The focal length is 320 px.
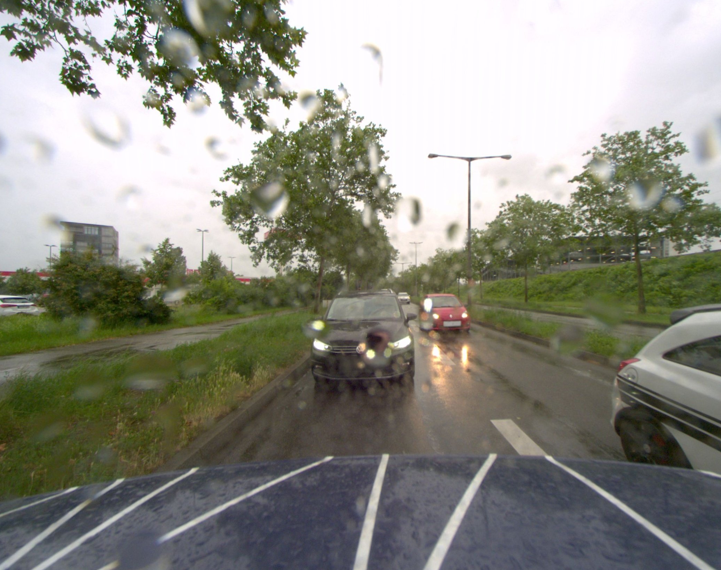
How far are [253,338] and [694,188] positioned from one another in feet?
65.7

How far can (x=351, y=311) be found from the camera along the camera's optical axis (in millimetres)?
7321

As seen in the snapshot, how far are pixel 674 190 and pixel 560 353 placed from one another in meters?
14.8

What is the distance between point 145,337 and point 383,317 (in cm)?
1097

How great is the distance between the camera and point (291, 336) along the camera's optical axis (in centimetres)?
1073

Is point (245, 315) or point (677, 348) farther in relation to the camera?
point (245, 315)

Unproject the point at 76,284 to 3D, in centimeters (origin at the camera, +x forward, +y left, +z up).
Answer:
(1350, 1104, -2)

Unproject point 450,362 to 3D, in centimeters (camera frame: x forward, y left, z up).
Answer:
(732, -216, -183)

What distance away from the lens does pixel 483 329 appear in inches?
530

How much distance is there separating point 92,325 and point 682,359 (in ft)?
55.4

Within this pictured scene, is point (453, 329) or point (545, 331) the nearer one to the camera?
point (545, 331)

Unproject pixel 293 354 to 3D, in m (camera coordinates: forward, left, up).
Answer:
(7.92, 1.61, -1.71)

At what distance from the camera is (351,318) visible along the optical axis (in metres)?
7.38

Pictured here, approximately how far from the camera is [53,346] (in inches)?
399

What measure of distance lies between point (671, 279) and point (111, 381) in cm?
4155

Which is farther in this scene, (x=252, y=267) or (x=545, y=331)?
(x=252, y=267)

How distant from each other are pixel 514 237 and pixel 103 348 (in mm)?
31112

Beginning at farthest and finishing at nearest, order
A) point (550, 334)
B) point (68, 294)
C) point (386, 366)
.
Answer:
point (68, 294)
point (550, 334)
point (386, 366)

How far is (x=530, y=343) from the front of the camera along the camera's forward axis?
29.5 feet

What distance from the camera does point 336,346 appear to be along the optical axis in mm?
5138

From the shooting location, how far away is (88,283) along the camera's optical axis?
1368 cm

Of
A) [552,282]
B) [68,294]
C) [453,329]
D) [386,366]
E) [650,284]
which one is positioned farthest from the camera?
[552,282]

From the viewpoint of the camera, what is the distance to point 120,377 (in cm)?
514
